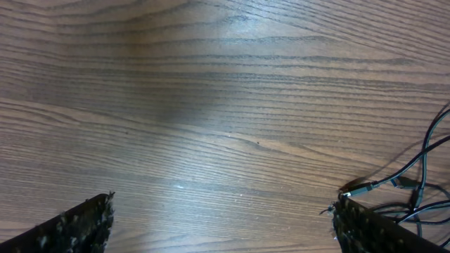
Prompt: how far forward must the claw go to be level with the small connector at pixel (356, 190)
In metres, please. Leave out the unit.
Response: 0.169

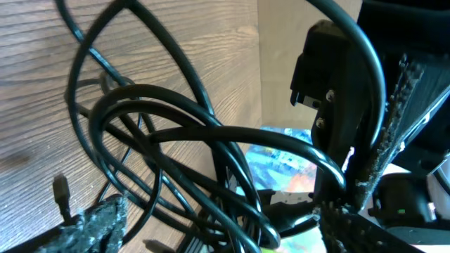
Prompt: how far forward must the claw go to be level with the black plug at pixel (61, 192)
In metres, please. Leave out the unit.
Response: 0.100

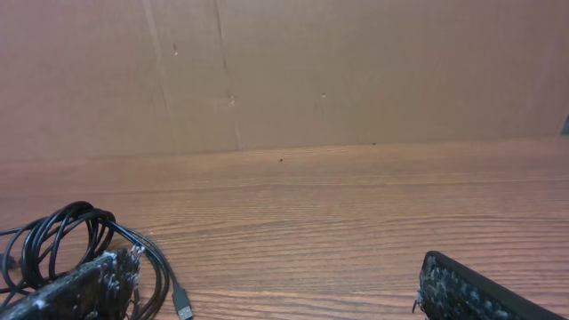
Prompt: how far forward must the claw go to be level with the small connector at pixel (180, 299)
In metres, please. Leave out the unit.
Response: 0.140

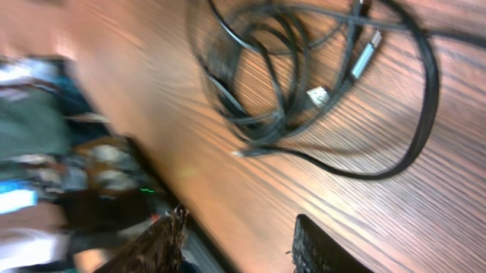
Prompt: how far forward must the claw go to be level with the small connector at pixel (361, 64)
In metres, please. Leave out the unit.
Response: 0.094

